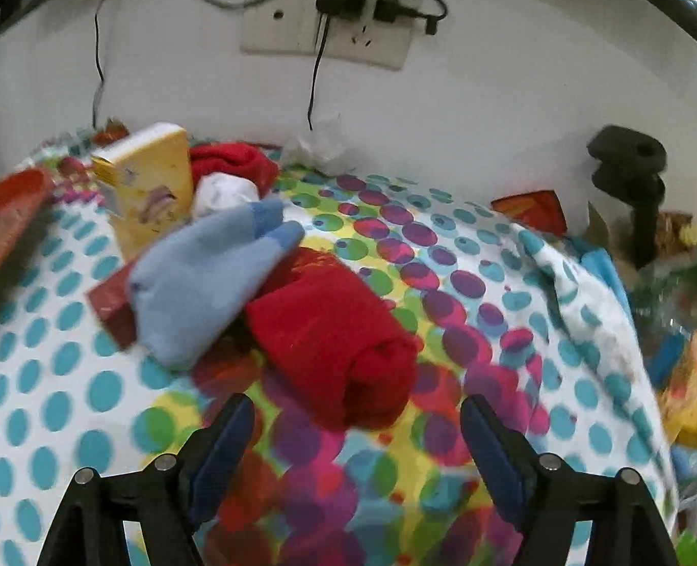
* **camera range to the red rolled cloth @ (335, 341):** 4.7 inches.
* **nearest pick (point (339, 47), point (321, 523)):** Point (321, 523).
* **point (377, 510) camera depth:** 4.2 inches.
* **range delta point (421, 212) minus point (513, 442):** 8.0 inches.
* **3D dist point (377, 510) to the red rolled cloth @ (335, 341):** 3.0 inches.
* **closest between point (371, 183) and point (396, 550):** Point (396, 550).
